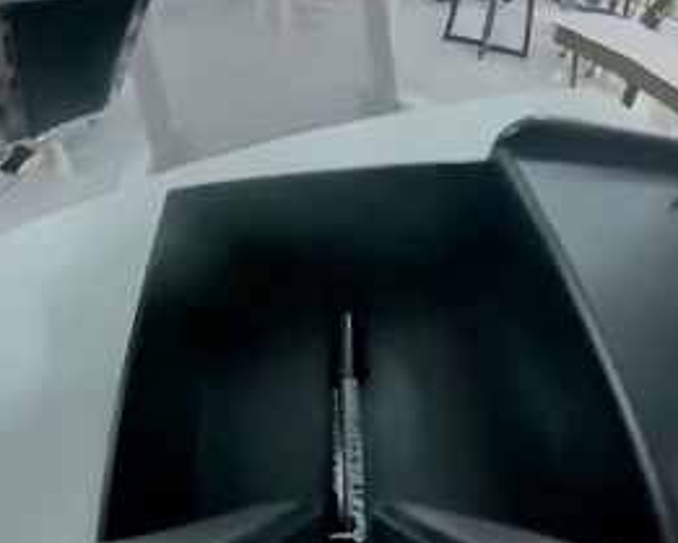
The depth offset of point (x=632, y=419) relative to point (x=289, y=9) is -54.1 cm.
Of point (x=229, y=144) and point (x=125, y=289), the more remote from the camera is point (x=229, y=144).
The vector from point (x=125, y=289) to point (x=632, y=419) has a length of 22.2 cm.
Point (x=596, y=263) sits 10.5 cm from the camera.
